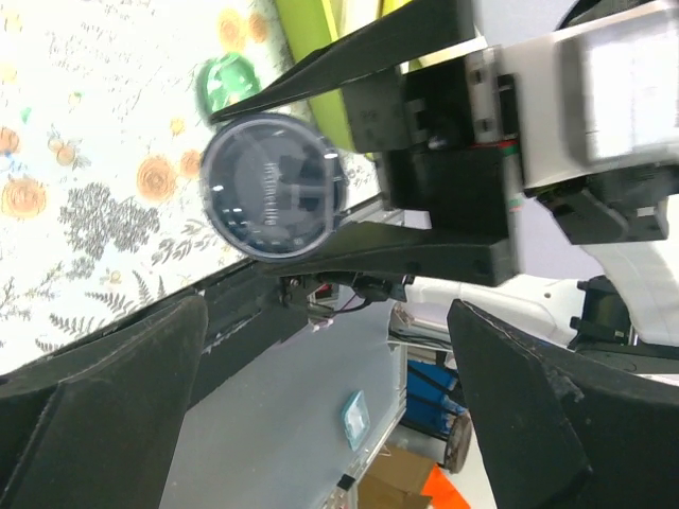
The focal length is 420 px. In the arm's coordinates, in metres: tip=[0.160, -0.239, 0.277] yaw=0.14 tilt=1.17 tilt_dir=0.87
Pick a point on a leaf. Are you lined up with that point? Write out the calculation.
Leaf: pixel (144, 294)
Spot straight below the gripper: left of the image
Error right in the image ≈ 0.103 m
Error up in the image ≈ -0.063 m
Image right, in the arm's axes = (cos(yaw), sin(yaw)) = (cos(0.14), sin(0.14)) = (0.990, 0.140)
Image up, in the arm's axes = (-sin(yaw), cos(yaw)) = (-0.140, 0.990)
Move = error right × image right + error up × image up = 0.103 × (0.990, 0.140) + (-0.063) × (-0.140, 0.990) = (0.111, -0.048) m
Goal = tip + move = (0.160, -0.239) + (0.111, -0.048) = (0.271, -0.287) m
Distance to move = √(0.111² + (-0.048)²) = 0.121 m
Lined up (within 0.02 m)? 0.121 ≥ 0.02, so no
